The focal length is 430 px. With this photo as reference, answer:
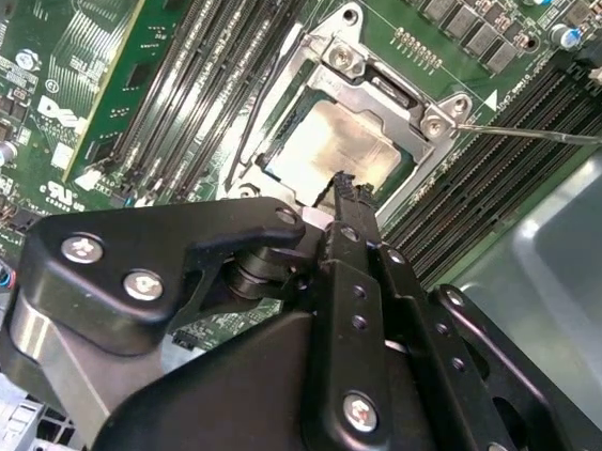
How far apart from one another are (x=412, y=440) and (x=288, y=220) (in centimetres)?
6.2

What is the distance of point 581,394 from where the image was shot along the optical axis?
136 mm

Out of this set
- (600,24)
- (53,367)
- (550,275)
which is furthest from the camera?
(550,275)

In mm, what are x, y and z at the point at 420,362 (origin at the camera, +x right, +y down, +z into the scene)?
(24, 28, 85)

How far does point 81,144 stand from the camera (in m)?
0.15

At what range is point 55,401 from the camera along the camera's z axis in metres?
0.07

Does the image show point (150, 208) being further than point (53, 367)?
Yes

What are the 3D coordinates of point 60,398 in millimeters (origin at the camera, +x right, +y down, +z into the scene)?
(-38, 28, 68)

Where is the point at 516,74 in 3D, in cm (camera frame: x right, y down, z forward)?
(8.4, -5.9, 16.2)

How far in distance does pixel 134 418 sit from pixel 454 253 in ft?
0.59

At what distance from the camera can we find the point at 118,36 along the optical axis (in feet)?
0.53

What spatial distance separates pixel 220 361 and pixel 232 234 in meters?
0.04

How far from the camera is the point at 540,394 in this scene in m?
0.09

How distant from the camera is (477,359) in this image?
0.10m

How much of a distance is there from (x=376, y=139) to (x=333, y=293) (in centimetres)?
10.0

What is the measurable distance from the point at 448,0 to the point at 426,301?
0.11 m

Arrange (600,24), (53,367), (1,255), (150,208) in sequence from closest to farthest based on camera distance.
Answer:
(53,367) → (150,208) → (600,24) → (1,255)

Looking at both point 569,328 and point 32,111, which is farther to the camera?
point 32,111

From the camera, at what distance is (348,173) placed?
178mm

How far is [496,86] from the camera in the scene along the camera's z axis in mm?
165

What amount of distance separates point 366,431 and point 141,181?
0.15 meters

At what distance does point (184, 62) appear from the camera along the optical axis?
162 millimetres

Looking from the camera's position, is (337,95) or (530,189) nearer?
(337,95)
